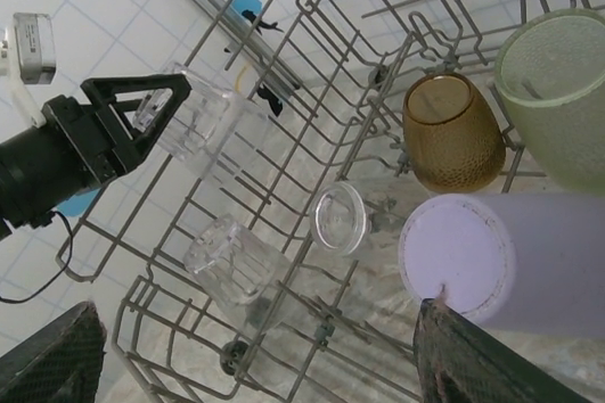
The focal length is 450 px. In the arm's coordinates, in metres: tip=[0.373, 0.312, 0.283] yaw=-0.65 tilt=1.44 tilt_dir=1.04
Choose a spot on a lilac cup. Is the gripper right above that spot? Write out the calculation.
Lilac cup: pixel (495, 258)
Where the gripper would land: below the image
Offset right in the image ≈ 0.031 m
Offset up in the image ≈ 0.073 m
Image right, in the arm's axes = (cos(yaw), sin(yaw)) = (cos(-0.65), sin(-0.65)) = (0.796, -0.605)
Image up, in the arm's axes = (-sin(yaw), cos(yaw)) = (0.605, 0.796)
Move = offset right * image right + offset up * image up = 0.031 * (0.796, -0.605) + 0.073 * (0.605, 0.796) = (0.069, 0.039) m
New position = tip + move = (0.373, 0.312) + (0.069, 0.039) = (0.442, 0.351) m
Distance to move = sqrt(0.069^2 + 0.039^2) = 0.079 m
Lined up (within 0.02 m)? 0.079 >= 0.02, so no
